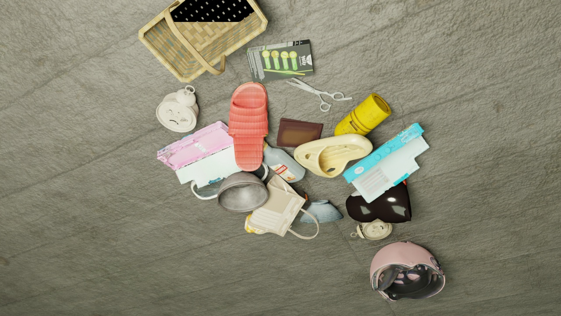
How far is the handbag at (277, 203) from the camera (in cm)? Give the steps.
Opposite edges: (244, 223), (318, 223)
Actual size ≈ 22.0 cm
Size in the image = 318 - 244 = 74 px
Focal length ≈ 400 px
Depth = focal length * actual size / size in the image = 400 * 22.0 / 74 = 118.9 cm
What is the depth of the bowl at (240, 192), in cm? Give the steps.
Opposite edges: (217, 193), (268, 193)
Actual size ≈ 14.4 cm
Size in the image = 268 - 217 = 51 px
Depth = focal length * actual size / size in the image = 400 * 14.4 / 51 = 112.9 cm
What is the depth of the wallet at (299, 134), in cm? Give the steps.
Opposite edges: (278, 131), (320, 137)
Actual size ≈ 11.6 cm
Size in the image = sqrt((320 - 278)^2 + (137 - 131)^2) = 42 px
Depth = focal length * actual size / size in the image = 400 * 11.6 / 42 = 110.5 cm
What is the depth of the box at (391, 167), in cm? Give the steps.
Opposite edges: (348, 182), (424, 130)
Actual size ≈ 24.4 cm
Size in the image = sqrt((424 - 348)^2 + (182 - 130)^2) = 92 px
Depth = focal length * actual size / size in the image = 400 * 24.4 / 92 = 106.1 cm
